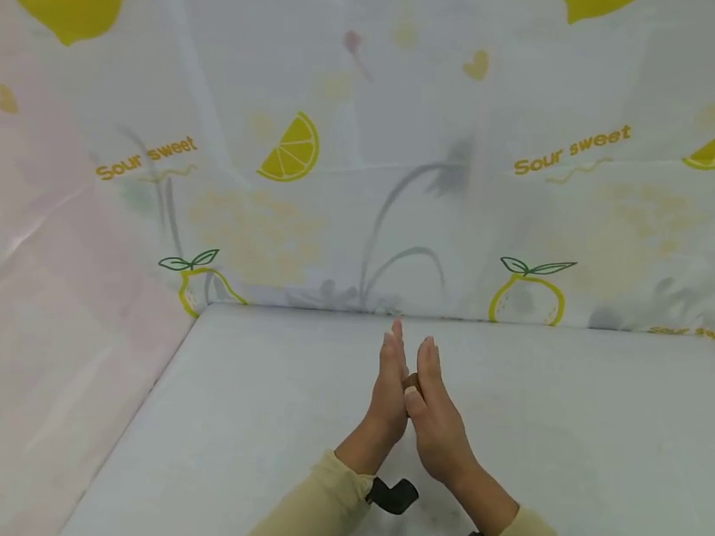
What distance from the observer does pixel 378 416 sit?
0.444m

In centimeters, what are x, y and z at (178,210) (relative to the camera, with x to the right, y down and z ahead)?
(-29.8, -10.6, 67.3)

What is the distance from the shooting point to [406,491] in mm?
454

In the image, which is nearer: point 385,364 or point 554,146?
point 385,364

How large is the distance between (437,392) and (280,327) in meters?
0.410

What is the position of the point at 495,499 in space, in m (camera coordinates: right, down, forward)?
(0.133, 0.247, 0.394)

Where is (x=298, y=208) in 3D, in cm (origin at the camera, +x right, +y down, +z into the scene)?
(-9.2, -10.1, 62.2)

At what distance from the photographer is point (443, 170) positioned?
1.846 ft

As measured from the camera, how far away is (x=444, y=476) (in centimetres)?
41.6

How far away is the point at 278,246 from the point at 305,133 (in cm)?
22.1

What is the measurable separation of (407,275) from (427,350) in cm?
23.3

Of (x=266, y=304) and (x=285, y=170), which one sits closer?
(x=285, y=170)

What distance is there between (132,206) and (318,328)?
1.301 ft

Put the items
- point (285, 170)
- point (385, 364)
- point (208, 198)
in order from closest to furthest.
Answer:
point (385, 364) → point (285, 170) → point (208, 198)

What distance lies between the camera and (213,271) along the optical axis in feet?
2.577

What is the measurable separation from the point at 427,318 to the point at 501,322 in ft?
0.456

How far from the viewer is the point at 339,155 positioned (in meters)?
0.555

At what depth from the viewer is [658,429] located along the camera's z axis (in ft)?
1.869

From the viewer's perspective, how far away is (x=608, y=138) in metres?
0.530

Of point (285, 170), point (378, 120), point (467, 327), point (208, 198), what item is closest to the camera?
point (378, 120)

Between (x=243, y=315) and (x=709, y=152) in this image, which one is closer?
(x=709, y=152)

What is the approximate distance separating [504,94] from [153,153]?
497mm

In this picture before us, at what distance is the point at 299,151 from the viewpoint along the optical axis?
56.0 cm
